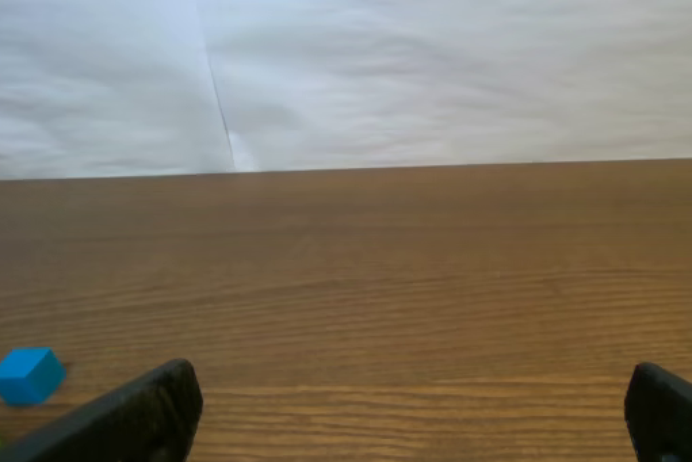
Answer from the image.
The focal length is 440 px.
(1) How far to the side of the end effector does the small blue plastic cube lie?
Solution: 10.4 inches to the left
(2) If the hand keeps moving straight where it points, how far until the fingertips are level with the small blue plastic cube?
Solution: roughly 5.6 inches
